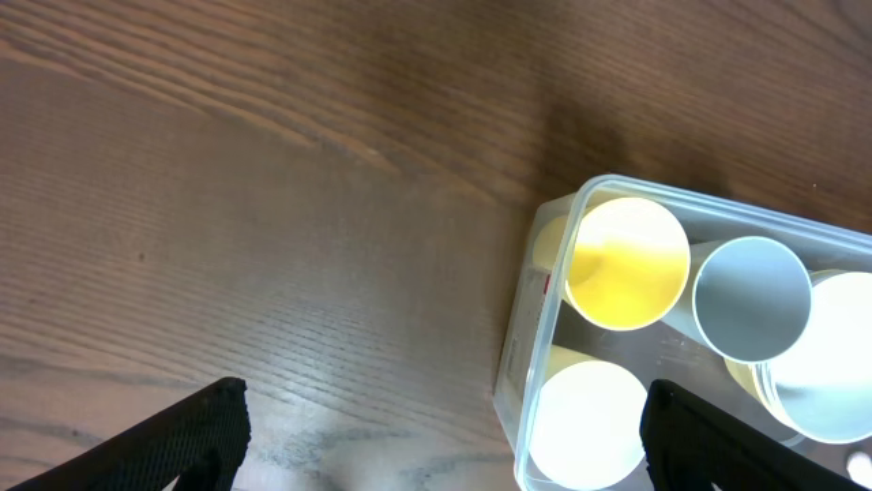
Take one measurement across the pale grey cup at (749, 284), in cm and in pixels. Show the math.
Physical span ≈ 7.7 cm
Opposite edges: (722, 355), (767, 239)
Span in pixels = √((767 - 722)² + (355 - 239)²) = 124 px
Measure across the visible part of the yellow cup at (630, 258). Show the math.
Physical span ≈ 7.9 cm
Opposite edges: (619, 329), (640, 198)
Span in pixels = √((640 - 619)² + (329 - 198)²) = 133 px
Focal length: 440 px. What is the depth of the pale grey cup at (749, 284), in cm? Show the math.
Depth = focal length × physical span / span in pixels = 440 × 7.7 / 124 = 27.3 cm
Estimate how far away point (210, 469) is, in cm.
8.6
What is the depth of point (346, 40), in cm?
31.0
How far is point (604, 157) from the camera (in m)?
0.34
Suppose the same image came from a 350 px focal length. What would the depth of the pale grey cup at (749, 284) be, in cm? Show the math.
Depth = focal length × physical span / span in pixels = 350 × 7.7 / 124 = 21.7 cm
